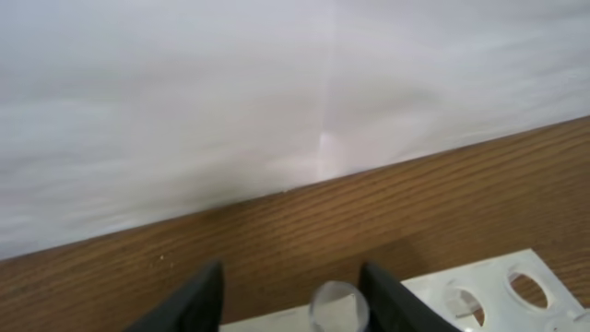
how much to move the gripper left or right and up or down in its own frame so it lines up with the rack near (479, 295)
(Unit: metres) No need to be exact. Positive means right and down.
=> (+0.08, +0.03)
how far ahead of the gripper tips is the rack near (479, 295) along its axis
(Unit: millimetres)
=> 20
